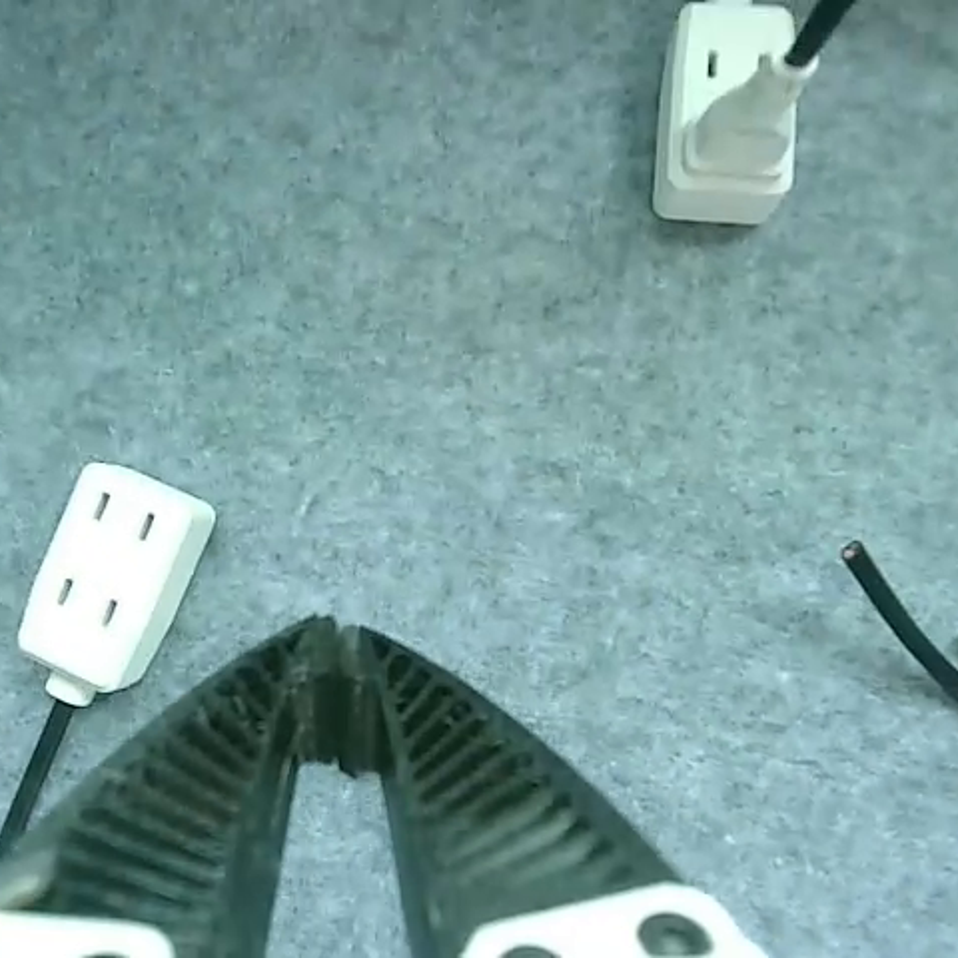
the empty outlet width (mm)	33
longest extent of the empty outlet (mm)	57
